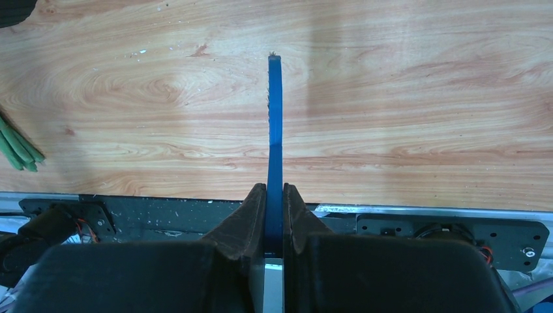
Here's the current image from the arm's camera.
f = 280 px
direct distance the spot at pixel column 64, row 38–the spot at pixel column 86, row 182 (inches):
9
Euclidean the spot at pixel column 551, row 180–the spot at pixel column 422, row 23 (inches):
8
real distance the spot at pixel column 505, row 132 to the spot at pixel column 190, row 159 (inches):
14
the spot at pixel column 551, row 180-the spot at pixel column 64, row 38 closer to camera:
spot at pixel column 551, row 180
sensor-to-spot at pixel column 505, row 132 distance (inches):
11
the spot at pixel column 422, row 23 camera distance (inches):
10
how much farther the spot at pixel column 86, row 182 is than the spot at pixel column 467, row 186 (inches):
6
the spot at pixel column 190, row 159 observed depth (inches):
15
